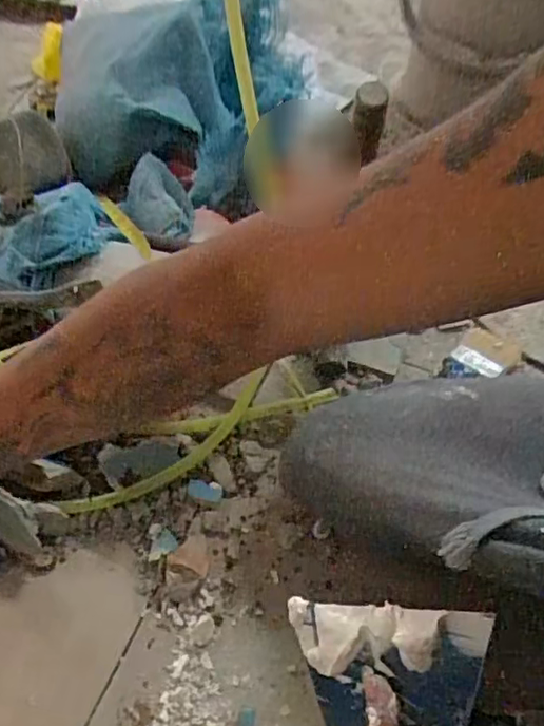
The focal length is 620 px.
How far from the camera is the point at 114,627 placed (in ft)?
1.674

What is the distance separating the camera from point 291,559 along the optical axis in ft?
1.880

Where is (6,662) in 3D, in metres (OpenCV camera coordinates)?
(-0.224, 0.253, 0.476)

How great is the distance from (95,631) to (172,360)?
0.996 feet

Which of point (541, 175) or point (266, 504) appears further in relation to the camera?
point (266, 504)

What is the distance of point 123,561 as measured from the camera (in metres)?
0.543

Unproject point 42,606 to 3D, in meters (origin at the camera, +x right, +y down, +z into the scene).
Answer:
(-0.204, 0.216, 0.510)

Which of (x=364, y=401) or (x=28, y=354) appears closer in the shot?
(x=28, y=354)

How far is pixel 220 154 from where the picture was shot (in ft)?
2.590

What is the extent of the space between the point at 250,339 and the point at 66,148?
57.9 centimetres

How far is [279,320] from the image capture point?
331 millimetres

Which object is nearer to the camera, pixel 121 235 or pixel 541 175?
pixel 541 175

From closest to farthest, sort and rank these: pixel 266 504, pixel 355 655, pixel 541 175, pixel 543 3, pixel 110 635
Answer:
pixel 541 175, pixel 355 655, pixel 110 635, pixel 266 504, pixel 543 3

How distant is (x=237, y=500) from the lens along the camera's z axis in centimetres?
60.4

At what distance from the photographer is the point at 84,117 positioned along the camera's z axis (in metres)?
0.797

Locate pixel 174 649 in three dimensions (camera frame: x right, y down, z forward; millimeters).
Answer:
(-84, 249, 502)

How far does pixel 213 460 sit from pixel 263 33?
592 millimetres

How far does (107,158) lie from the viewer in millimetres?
820

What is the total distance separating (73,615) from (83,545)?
65mm

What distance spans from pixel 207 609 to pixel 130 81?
2.038 feet

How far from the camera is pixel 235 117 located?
79.5cm

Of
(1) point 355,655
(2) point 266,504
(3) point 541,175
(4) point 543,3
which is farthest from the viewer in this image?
(4) point 543,3

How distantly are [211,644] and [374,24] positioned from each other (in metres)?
1.179
